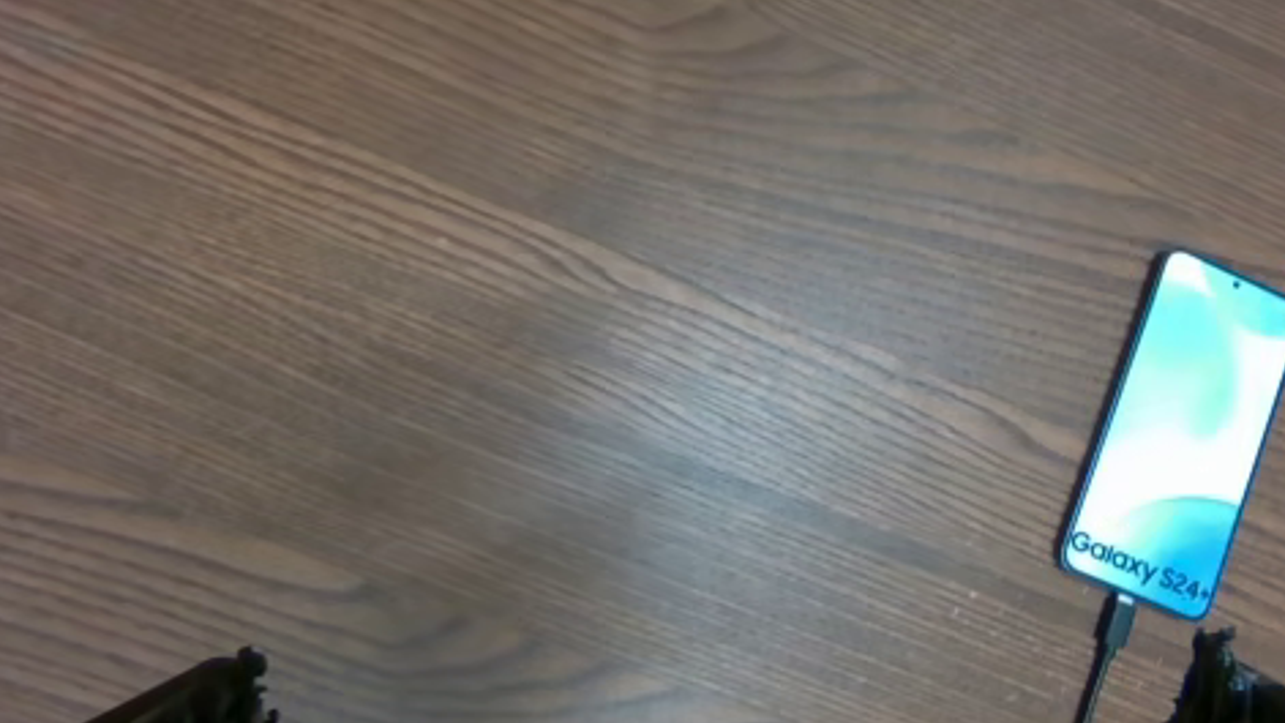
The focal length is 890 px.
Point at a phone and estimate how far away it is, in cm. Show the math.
Location: (1179, 437)
Opposite edges: (1129, 593), (1235, 275)
Apparent size = √((1235 − 1129)² + (593 − 275)²) = 335 px
Actual size ≈ 15.5 cm
Depth = focal length × actual size ÷ apparent size = 890 × 15.5 ÷ 335 = 41.2 cm
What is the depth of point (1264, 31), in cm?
42.8
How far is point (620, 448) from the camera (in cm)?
37.1
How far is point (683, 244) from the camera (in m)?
0.381
